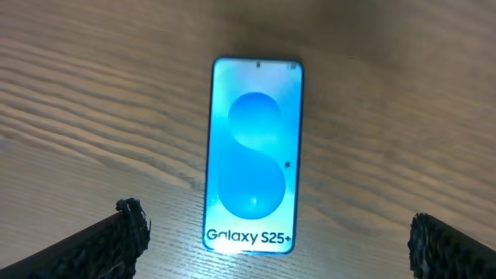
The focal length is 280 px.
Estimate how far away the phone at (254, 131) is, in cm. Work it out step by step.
True span: about 15.7 cm
Edges: (248, 252), (258, 58)
Apparent span = sqrt((258 - 248)^2 + (252 - 58)^2) = 194 px
Distance = focal length * true span / apparent span = 280 * 15.7 / 194 = 22.7 cm
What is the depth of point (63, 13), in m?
0.233
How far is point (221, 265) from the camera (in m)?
0.235
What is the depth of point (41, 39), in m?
0.233
